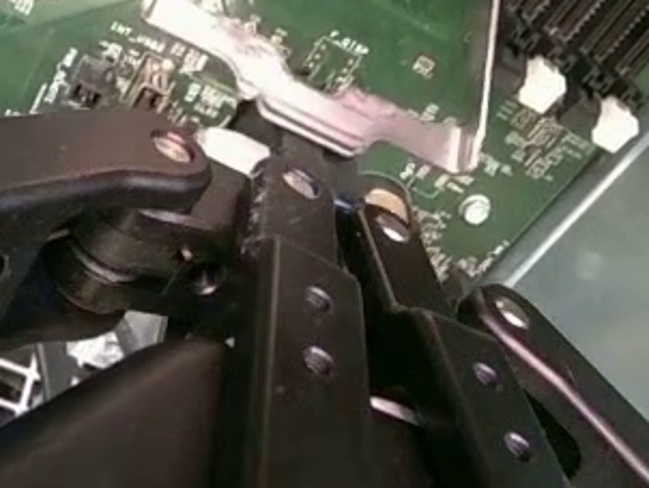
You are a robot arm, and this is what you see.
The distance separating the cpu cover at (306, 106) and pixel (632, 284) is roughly 11.5 centimeters.
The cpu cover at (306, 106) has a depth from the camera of 15.3 centimeters.
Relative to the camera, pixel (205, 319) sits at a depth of 10.3 centimeters.
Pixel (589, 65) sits 18.7 centimeters from the camera.
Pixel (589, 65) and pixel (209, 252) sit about 11.1 centimeters from each other.
